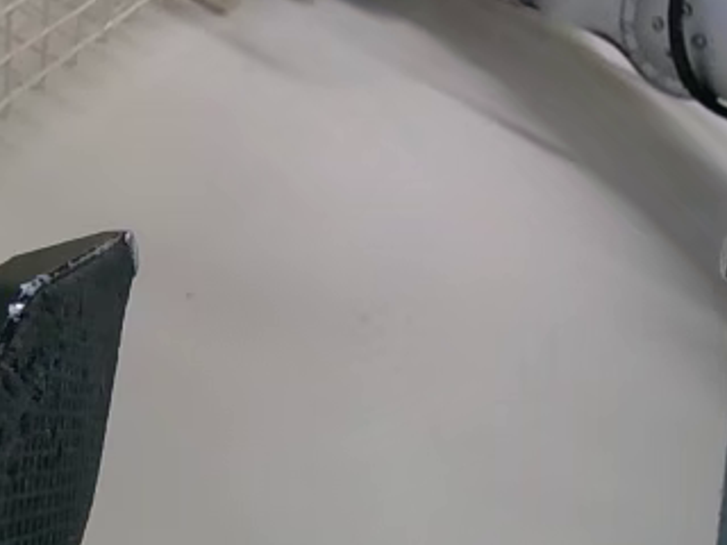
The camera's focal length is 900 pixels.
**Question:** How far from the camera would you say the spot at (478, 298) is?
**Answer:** ~275 millimetres

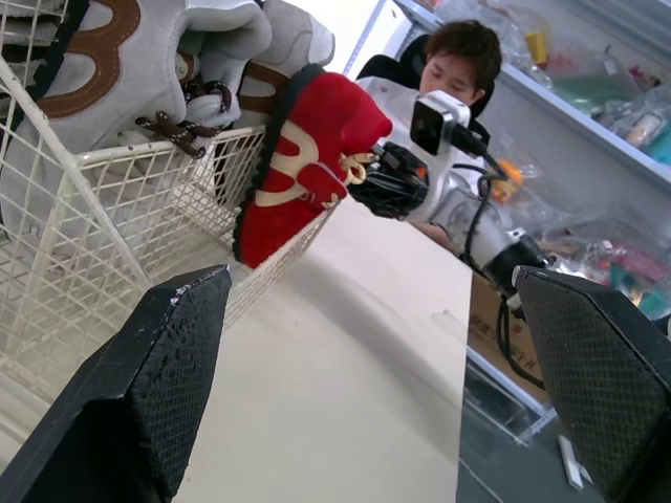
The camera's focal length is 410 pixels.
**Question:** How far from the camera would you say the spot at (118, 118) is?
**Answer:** ~167 millimetres

